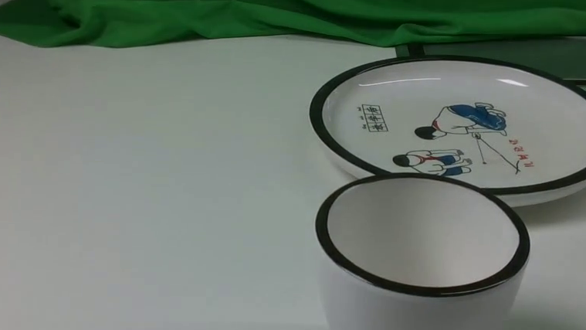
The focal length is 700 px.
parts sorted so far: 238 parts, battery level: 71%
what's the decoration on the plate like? cartoon-style figures and some characters
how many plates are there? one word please one
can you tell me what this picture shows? a white cup and a decorated white plate, both with black rims, sit on a white surface with green cloth along the back.
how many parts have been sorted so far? 238 parts have been sorted so far.
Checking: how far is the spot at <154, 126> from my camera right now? 49.6 centimeters.
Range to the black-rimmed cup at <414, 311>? 22.8 centimeters.
